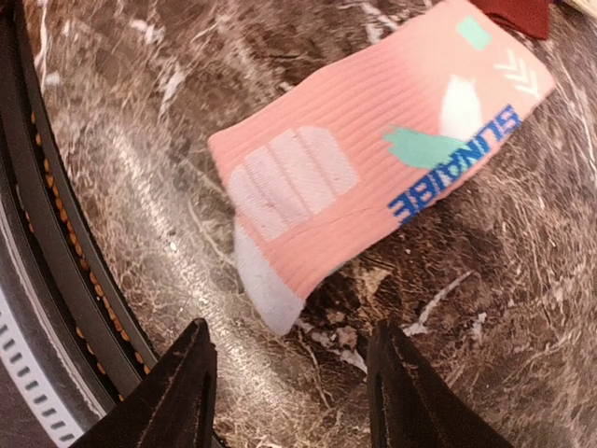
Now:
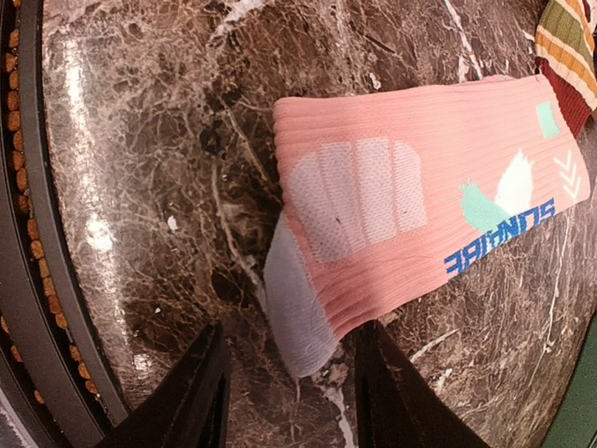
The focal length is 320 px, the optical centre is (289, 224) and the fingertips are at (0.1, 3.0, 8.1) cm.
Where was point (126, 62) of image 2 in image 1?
[114, 155]
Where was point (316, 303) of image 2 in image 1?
[271, 272]
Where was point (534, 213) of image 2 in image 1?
[490, 127]
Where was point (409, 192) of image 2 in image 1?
[332, 161]
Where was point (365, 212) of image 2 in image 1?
[301, 192]
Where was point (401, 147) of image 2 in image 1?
[306, 130]
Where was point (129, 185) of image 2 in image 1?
[140, 230]
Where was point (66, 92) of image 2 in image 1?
[87, 187]
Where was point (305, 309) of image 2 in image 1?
[263, 279]
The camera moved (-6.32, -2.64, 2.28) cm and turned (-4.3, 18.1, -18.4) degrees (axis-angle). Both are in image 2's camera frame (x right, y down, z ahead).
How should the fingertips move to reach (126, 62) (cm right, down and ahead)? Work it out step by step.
Same point in image 1: (114, 155)
Lens distortion: large, but it mostly cancels out here
Corrected for the turn = (114, 155) rotated by (4.3, -18.1, 18.4) degrees = (-9, 21)
Shift in x = -9 - 126 = -135 px
Pixels from centre = -9 - 289 = -298 px
Depth = (focal length · move right - pixels from centre · move ahead) / shift = (320 · (-6.32) - (-298) · 2.28) / (-135) = (-2022.4 - (-679.44)) / (-135) = -1342.96 / (-135) = 9.9 cm
Right of the camera ≈ -6.1 cm
Down from the camera ≈ -6.1 cm
From the fingertips = (right, down, depth) - fingertips = (-6.1, -6.1, 9.9) - (0.1, 3.0, 8.1) = (-6.2, -9.1, 1.8) cm
Between the fingers? no
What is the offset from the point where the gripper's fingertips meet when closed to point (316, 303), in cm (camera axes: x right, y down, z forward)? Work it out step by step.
Same point in image 1: (271, 272)
Lens distortion: small
Corrected for the turn = (271, 272) rotated by (4.3, -18.1, 18.4) degrees = (155, 225)
Shift in x = 155 - 316 = -161 px
Pixels from centre = 155 - 289 = -134 px
Depth = (focal length · move right - pixels from centre · move ahead) / shift = (320 · (-6.32) - (-134) · 2.28) / (-161) = (-2022.4 - (-305.52)) / (-161) = -1716.88 / (-161) = 10.7 cm
Right of the camera = (x - centre x) · depth / focal length = (316 - 289) · 10.7 / 320 = 0.9 cm
Down from the camera = (y - centre y) · depth / focal length = (303 - 224) · 10.7 / 320 = 2.6 cm
From the fingertips = (right, down, depth) - fingertips = (0.9, 2.6, 10.7) - (0.1, 3.0, 8.1) = (0.8, -0.4, 2.6) cm
Between the fingers? no
